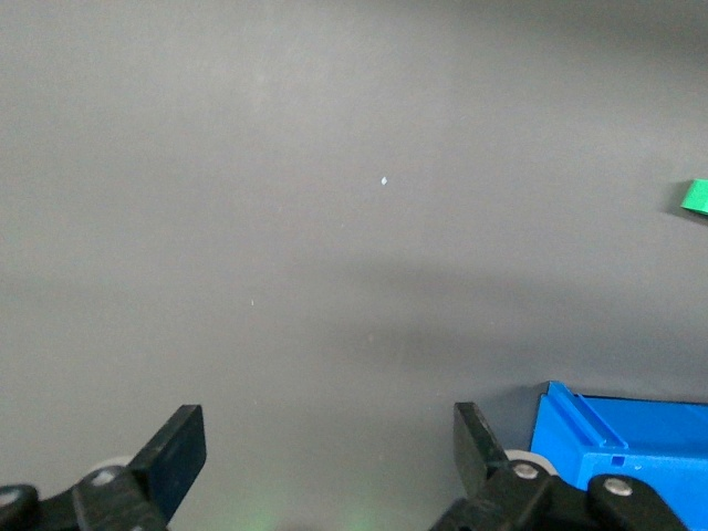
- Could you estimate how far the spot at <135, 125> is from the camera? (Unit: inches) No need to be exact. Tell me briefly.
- About 20 inches from the camera.
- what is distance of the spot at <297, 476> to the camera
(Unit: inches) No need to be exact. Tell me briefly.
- Around 24 inches.
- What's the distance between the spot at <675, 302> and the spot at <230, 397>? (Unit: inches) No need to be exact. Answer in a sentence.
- They're about 24 inches apart.
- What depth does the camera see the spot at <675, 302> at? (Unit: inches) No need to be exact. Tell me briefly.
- 22 inches.
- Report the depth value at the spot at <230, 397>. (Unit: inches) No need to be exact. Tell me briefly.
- Roughly 23 inches from the viewpoint.
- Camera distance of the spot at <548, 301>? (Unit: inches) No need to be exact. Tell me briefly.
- Roughly 22 inches.
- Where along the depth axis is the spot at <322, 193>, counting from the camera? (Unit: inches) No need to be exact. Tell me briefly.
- 20 inches, roughly.
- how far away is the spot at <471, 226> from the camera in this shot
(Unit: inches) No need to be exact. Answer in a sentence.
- The spot at <471, 226> sits about 21 inches away.
